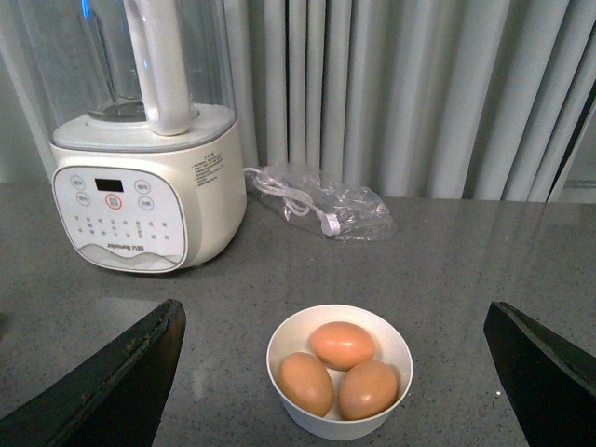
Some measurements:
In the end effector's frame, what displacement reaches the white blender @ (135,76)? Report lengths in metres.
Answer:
Relative to the jaws and in their own frame, the white blender is 0.186 m to the left, 0.012 m up and 0.352 m forward.
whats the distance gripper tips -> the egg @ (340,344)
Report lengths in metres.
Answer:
The gap between the jaw tips and the egg @ (340,344) is about 0.237 m.
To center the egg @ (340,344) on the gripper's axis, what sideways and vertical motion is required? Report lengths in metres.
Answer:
Aligning the claw with the egg @ (340,344) in the end effector's frame takes 0.028 m to the right and 0.179 m down.
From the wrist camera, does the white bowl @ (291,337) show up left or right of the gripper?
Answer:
In the photo, the white bowl is found to the left of the gripper.
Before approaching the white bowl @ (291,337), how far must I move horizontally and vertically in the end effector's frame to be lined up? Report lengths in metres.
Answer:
To line the gripper up with the white bowl @ (291,337) in its own frame, it should move 0.016 m to the left and 0.184 m down.
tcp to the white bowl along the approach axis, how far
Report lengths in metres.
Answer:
Measured along the approach axis, the fingertips are short of the white bowl by 0.165 m.
